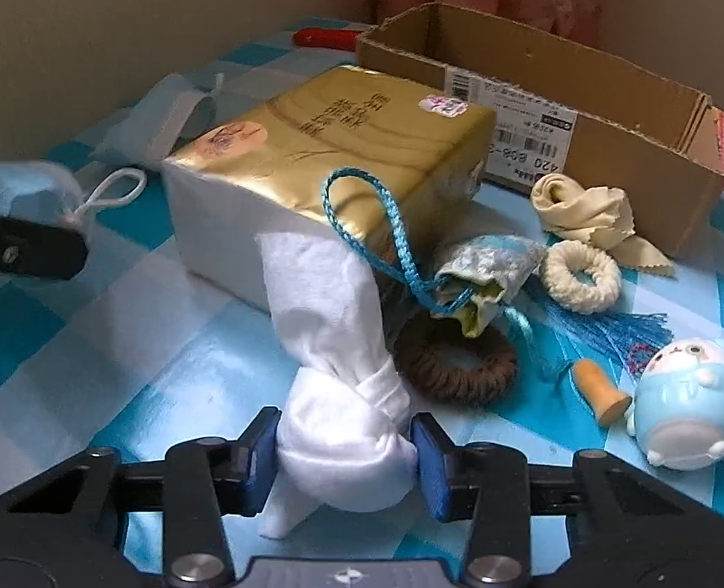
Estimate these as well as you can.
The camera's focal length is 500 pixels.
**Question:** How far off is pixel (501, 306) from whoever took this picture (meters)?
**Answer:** 0.177 meters.

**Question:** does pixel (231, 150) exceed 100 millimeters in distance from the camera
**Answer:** yes

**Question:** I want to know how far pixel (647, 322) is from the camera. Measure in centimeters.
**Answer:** Estimated at 21.8 centimeters.

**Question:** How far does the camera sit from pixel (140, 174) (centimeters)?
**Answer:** 27.0 centimeters, roughly.

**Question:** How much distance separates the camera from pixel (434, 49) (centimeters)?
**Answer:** Depth: 36.7 centimeters.

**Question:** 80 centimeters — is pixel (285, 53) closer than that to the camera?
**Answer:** yes

